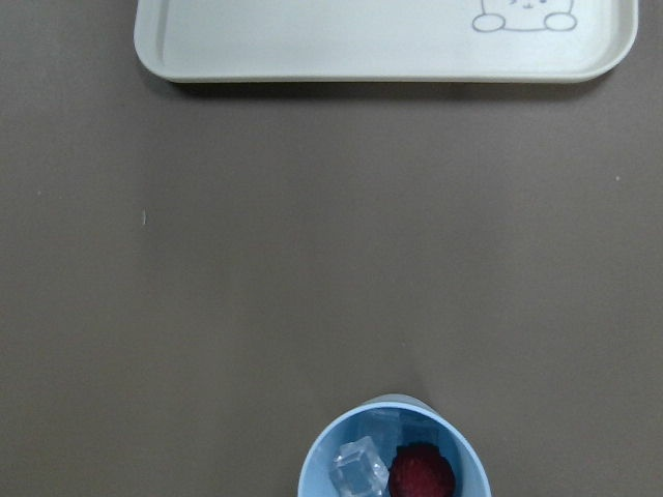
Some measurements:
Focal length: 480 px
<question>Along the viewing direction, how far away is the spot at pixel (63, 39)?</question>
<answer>roughly 338 millimeters</answer>
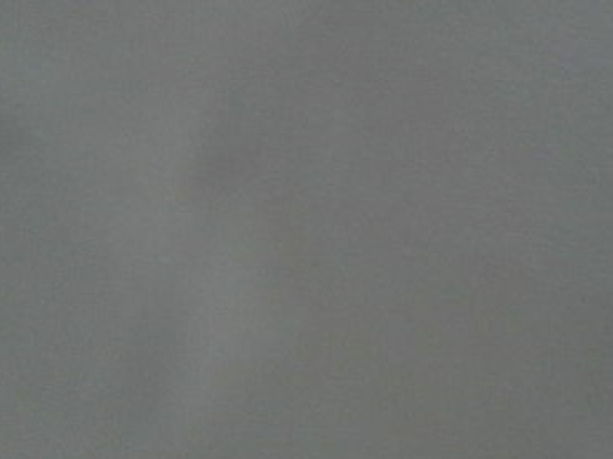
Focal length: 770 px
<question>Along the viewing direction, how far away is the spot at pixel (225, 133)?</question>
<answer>roughly 257 millimeters</answer>
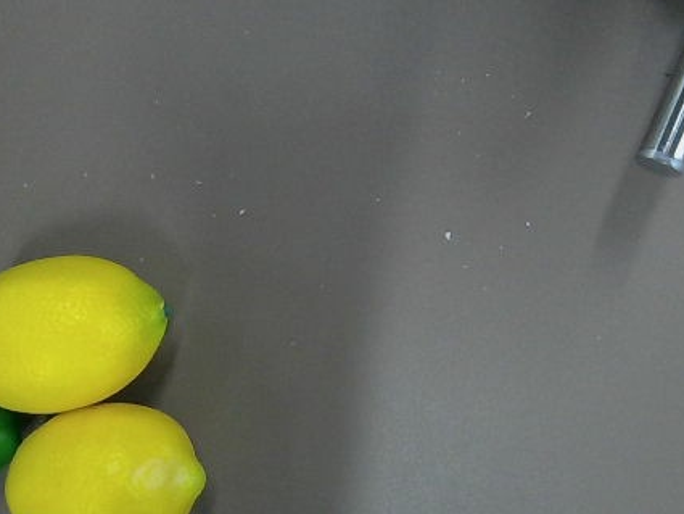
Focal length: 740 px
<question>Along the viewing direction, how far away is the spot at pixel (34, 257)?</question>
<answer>roughly 372 millimeters</answer>
